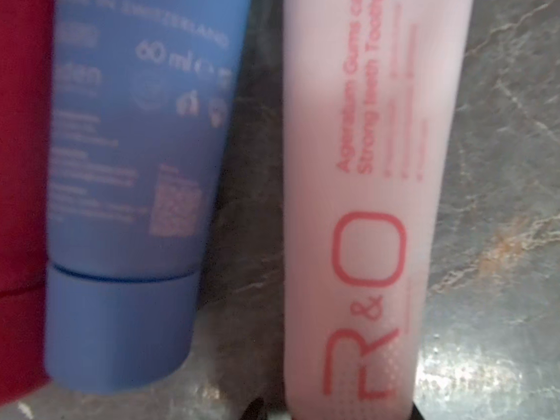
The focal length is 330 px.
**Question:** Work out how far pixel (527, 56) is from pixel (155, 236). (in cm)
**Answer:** 10.1

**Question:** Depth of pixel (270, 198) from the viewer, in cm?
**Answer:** 8.9

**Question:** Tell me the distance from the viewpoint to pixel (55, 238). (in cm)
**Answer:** 6.9

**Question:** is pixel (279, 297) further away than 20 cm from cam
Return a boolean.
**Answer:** false

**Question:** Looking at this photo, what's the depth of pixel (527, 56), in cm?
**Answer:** 8.2

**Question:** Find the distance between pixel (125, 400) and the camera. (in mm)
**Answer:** 102

